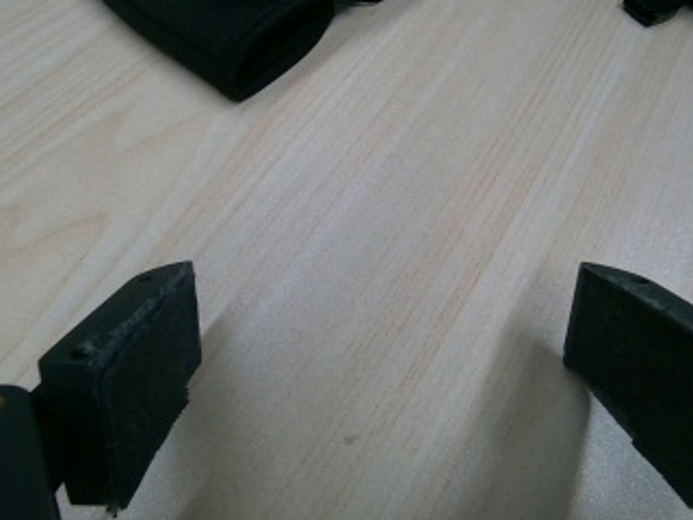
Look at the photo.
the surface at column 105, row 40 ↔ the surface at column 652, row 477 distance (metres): 0.190
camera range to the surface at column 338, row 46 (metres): 0.151
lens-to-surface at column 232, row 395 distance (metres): 0.101
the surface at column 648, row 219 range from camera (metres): 0.123
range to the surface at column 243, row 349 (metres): 0.105
